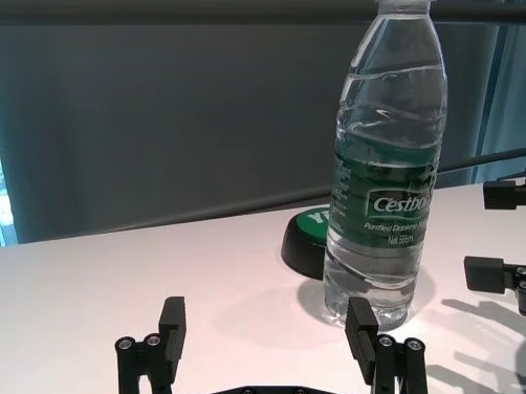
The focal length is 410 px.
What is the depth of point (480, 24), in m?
0.845
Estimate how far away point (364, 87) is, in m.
0.230
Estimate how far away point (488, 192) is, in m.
0.263
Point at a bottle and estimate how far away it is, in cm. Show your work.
Location: (387, 156)
Opposite edges: (335, 134), (440, 151)
Size in pixels = sqrt((440 - 335)**2 + (151 - 134)**2) = 106 px
True size ~ 6.1 cm
Distance = focal length * true size / size in pixels = 410 * 6.1 / 106 = 23.6 cm
